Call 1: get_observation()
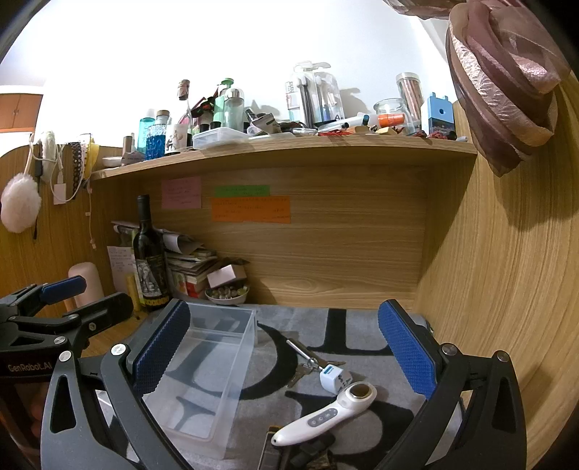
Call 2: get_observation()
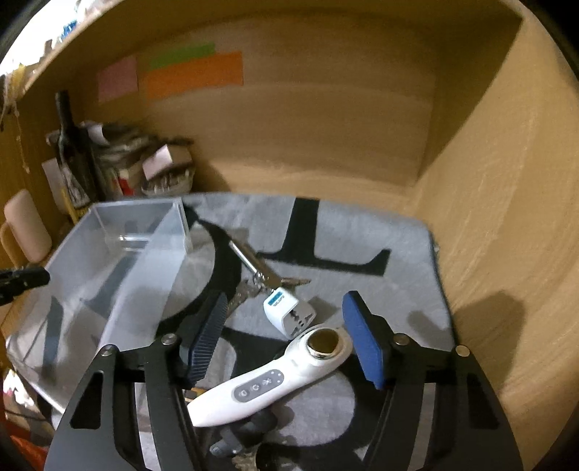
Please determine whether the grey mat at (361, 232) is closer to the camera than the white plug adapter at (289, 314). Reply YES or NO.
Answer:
NO.
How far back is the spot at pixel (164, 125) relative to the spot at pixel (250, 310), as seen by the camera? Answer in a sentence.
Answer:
The difference in camera distance, the spot at pixel (164, 125) minus the spot at pixel (250, 310), is 0.142 m.
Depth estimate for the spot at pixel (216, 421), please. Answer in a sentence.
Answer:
From the lens, the spot at pixel (216, 421) is about 0.119 m away.
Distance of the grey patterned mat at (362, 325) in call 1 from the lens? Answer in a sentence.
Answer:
Seen from the camera, the grey patterned mat at (362, 325) in call 1 lies at a depth of 0.422 m.
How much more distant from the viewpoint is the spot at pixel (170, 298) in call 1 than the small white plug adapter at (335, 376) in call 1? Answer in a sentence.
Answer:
Along the viewing axis, the spot at pixel (170, 298) in call 1 lies beyond the small white plug adapter at (335, 376) in call 1 by 0.207 m.
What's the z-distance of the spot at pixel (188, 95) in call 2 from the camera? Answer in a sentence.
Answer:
The z-distance from the camera to the spot at pixel (188, 95) in call 2 is 0.322 m.
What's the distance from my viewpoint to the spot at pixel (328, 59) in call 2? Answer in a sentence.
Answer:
The depth of the spot at pixel (328, 59) in call 2 is 0.257 m.
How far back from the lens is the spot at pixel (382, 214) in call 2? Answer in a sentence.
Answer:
The distance from the camera to the spot at pixel (382, 214) in call 2 is 0.325 m.
